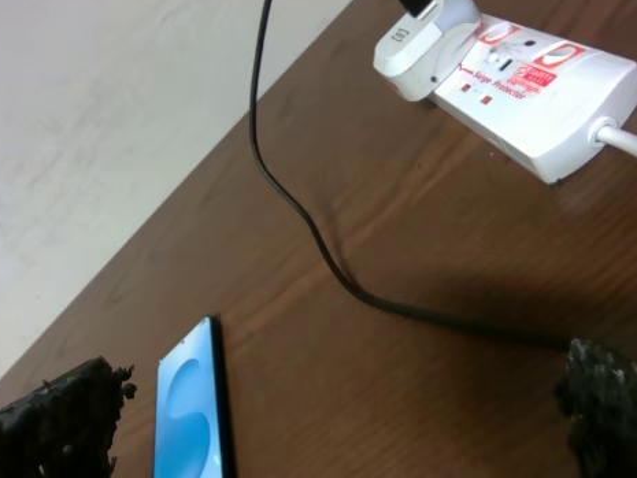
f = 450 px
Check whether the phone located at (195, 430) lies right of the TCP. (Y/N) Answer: N
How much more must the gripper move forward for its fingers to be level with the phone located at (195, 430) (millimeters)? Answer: 145 millimeters
